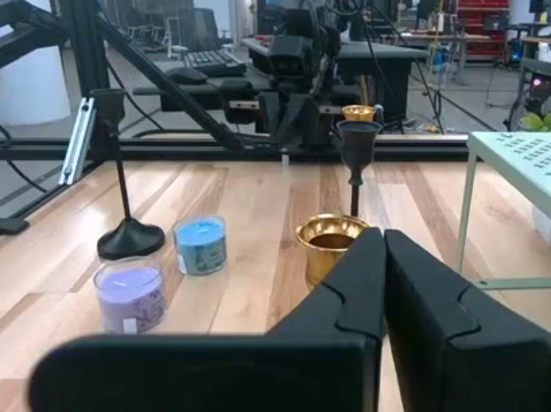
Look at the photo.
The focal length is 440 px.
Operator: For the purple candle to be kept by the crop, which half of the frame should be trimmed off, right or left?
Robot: right
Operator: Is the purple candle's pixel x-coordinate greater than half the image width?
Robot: no
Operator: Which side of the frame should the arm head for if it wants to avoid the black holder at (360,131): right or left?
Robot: left
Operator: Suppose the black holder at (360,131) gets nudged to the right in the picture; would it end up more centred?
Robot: no
